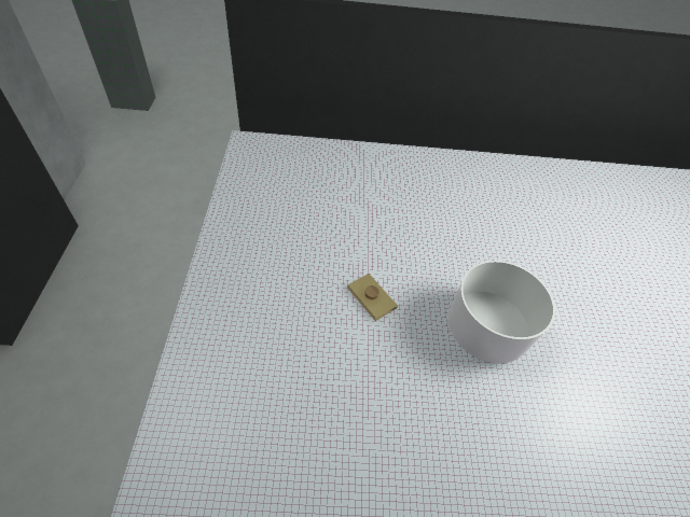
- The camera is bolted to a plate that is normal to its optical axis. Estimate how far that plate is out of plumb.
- ~51 degrees
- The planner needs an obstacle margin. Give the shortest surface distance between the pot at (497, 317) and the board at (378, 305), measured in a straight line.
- ~3.2 inches
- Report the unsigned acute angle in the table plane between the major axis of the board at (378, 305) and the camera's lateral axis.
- ~54 degrees
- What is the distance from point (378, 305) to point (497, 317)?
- ~7.4 inches
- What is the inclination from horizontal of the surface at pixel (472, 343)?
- ~88 degrees
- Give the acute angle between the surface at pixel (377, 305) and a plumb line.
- ~89 degrees
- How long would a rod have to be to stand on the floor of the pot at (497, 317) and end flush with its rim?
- ~3.0 inches
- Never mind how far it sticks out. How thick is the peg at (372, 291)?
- ~0.9 inches
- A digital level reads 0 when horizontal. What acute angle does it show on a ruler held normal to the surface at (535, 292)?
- ~2 degrees
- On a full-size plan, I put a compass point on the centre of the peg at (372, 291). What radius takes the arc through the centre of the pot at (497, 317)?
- ~7.4 inches
